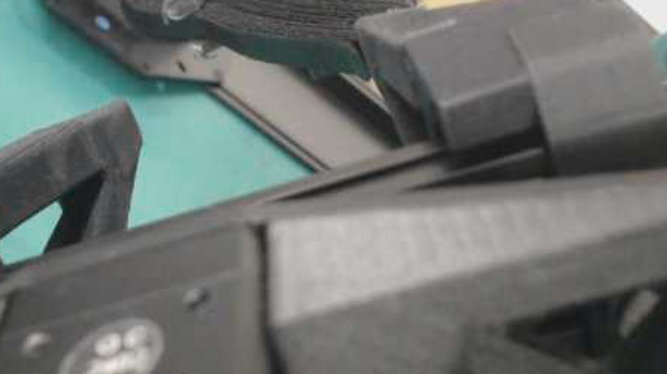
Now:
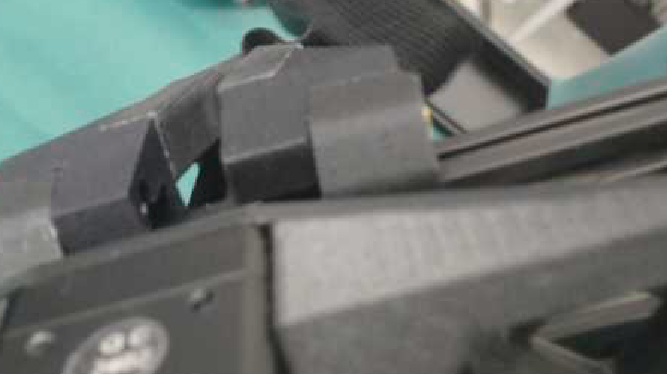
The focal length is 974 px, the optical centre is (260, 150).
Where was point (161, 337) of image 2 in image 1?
moved
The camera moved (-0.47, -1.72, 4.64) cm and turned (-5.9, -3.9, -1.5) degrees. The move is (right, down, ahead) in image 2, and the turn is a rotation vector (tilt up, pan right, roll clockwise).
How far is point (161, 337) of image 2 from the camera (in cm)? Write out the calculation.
In image 1: it moved, so can't triangulate
Depth ≈ 8.8 cm
